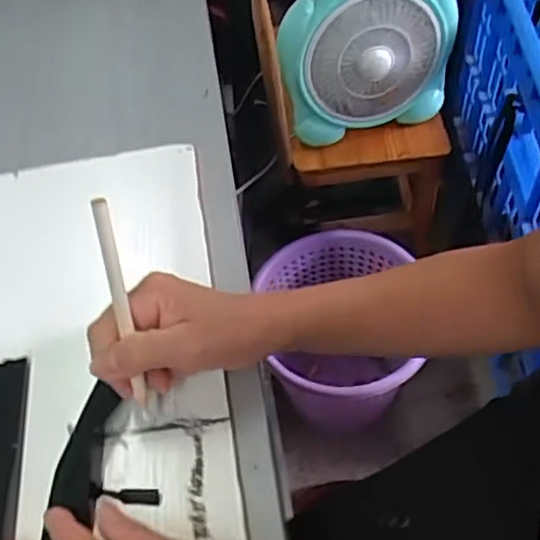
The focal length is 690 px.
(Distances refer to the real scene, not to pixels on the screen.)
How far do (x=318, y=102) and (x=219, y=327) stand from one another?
0.587m

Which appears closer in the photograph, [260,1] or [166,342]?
[166,342]

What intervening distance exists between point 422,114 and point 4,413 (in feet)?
2.382

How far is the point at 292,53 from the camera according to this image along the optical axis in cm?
87.0

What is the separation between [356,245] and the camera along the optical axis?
3.553 ft

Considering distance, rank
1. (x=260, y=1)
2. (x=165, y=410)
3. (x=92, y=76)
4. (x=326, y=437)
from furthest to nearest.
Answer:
(x=326, y=437) → (x=92, y=76) → (x=260, y=1) → (x=165, y=410)

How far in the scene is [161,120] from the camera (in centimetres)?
105.9

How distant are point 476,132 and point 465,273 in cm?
70.6

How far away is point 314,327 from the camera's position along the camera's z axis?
457 millimetres

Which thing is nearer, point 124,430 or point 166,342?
point 166,342

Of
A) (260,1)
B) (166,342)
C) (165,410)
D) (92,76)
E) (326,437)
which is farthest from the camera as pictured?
(326,437)

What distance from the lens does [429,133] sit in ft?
3.230

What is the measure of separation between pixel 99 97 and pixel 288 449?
0.636 m

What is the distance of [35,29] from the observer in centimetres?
83.2

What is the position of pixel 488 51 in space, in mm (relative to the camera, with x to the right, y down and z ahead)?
(331, -331, 1038)

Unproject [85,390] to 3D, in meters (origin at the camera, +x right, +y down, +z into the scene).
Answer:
(-0.122, 0.080, 0.458)

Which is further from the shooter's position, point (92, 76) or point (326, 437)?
point (326, 437)

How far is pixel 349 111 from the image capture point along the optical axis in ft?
3.107

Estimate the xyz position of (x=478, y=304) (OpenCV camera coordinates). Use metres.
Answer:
(0.146, 0.024, 0.481)

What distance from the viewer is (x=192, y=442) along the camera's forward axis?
44.2 centimetres

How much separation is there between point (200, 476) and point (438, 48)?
2.265ft

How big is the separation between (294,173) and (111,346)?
61.1 centimetres

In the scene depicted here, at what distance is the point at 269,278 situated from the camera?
107.2cm
